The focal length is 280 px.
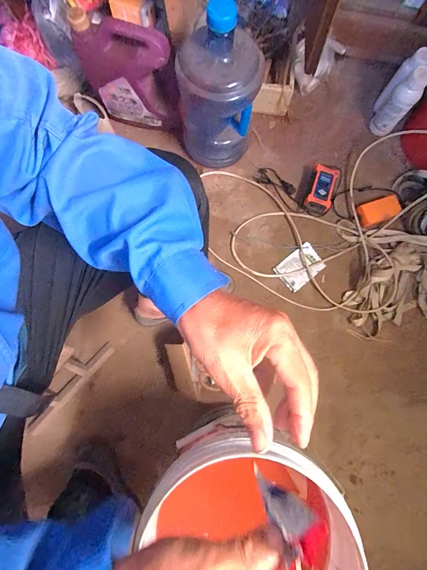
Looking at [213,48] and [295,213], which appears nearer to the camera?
[213,48]

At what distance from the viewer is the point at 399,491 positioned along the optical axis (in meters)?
0.678

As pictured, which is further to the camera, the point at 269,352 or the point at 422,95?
the point at 422,95

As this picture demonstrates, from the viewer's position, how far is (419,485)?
2.208 ft

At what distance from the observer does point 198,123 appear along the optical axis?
0.678 metres

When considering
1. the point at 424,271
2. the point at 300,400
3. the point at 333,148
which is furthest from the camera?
the point at 333,148

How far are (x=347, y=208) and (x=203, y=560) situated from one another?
0.827 metres

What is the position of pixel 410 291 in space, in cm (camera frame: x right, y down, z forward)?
(53.3, 1.6, 76.1)

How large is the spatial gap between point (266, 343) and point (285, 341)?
15mm

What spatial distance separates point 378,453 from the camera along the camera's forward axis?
2.285 feet

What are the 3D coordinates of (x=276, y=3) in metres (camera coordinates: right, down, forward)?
(0.190, -0.845, 0.805)

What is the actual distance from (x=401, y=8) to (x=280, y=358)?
1.052 meters

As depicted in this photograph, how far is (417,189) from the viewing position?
75.9cm

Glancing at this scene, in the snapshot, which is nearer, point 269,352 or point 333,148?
point 269,352

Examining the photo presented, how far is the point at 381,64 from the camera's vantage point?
86.0 centimetres

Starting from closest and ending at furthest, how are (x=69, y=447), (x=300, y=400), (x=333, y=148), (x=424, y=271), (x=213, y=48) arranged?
(x=300, y=400)
(x=213, y=48)
(x=69, y=447)
(x=424, y=271)
(x=333, y=148)

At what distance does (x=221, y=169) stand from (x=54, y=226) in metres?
0.597

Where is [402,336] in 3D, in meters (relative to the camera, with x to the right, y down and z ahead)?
(0.506, 0.135, 0.758)

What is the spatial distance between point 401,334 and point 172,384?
0.627 m

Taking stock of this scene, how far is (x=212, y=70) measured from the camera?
571 millimetres

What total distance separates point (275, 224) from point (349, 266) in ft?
0.771

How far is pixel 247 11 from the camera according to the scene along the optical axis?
2.795ft

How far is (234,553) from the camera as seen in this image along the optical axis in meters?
0.214
